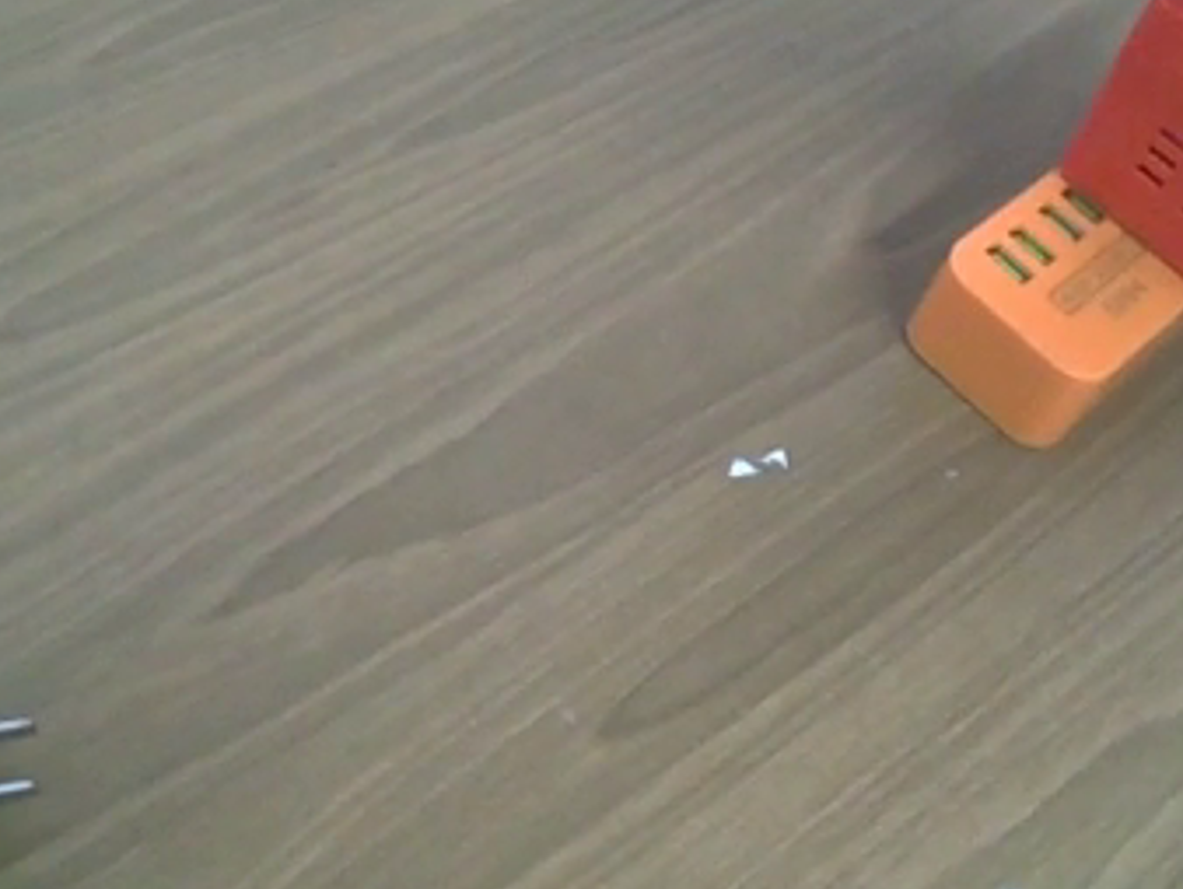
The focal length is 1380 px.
Operator: To centre the socket near x=1048, y=306 by trimming the frame, which side should I trim, left or right?
Robot: left
Operator: Would the centre of the photo get closer to the socket near x=1048, y=306 if the socket near x=1048, y=306 were nudged slightly rightward?
Robot: no
